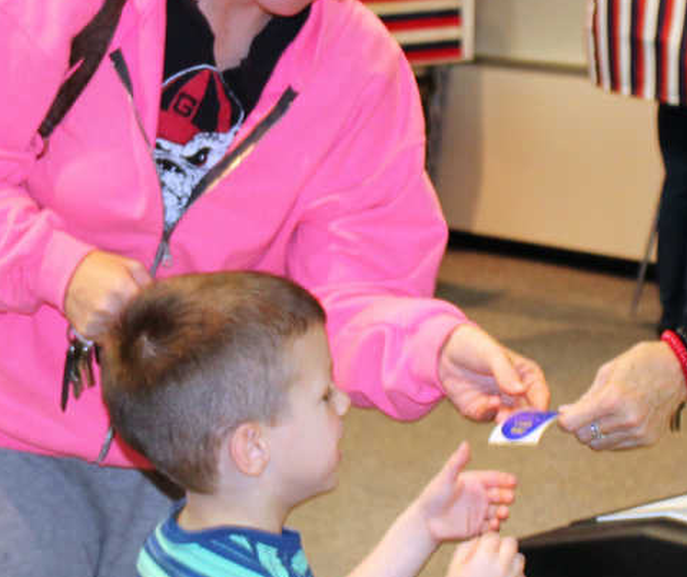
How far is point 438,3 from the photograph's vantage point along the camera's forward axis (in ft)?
21.1

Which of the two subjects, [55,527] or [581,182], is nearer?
[55,527]

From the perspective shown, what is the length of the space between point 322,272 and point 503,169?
17.2ft

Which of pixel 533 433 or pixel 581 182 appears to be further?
pixel 581 182

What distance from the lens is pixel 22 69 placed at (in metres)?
1.71

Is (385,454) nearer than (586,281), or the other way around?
(385,454)

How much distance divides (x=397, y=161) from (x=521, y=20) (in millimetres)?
5409

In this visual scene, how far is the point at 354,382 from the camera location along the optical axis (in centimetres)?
182

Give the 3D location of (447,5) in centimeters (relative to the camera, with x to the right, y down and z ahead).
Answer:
(35, -95, 647)

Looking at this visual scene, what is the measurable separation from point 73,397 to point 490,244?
222 inches

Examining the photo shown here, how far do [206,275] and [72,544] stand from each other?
0.42m

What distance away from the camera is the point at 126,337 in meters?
1.50

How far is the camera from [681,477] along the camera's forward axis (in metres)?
4.47

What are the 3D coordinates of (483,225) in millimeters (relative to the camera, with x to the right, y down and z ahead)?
(525, -237, 7219)

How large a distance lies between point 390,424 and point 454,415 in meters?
0.20

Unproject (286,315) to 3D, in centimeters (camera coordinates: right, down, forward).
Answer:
(-4, 2, 147)

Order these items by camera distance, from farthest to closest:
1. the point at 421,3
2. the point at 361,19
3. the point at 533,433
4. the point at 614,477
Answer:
1. the point at 421,3
2. the point at 614,477
3. the point at 361,19
4. the point at 533,433

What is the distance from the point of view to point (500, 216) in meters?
7.15

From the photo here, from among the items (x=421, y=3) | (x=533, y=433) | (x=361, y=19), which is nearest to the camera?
(x=533, y=433)

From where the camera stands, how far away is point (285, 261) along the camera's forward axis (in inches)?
75.9

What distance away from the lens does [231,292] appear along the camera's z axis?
57.9 inches

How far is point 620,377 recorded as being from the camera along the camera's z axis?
1.82 meters

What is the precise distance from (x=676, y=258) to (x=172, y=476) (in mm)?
4171
